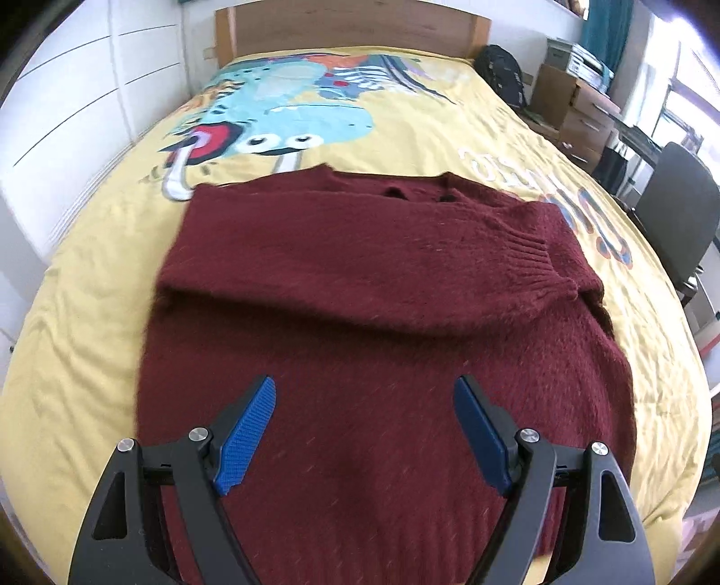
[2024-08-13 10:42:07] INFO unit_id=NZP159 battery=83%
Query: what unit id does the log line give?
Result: the unit id is NZP159.
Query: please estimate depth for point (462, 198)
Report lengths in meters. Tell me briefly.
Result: 0.317 m, roughly.
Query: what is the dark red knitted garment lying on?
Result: on the bed
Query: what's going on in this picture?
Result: a two-fingered gripper is over a bed with a yellow cartoon-print cover, where a dark red knitted sweater is laid out partly folded, with a desk and chair off to the right.
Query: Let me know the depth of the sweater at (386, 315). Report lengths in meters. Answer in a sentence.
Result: I'd estimate 0.199 m.
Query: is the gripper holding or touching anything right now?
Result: it doesn't look like it's holding anything, the jaws are open and empty.
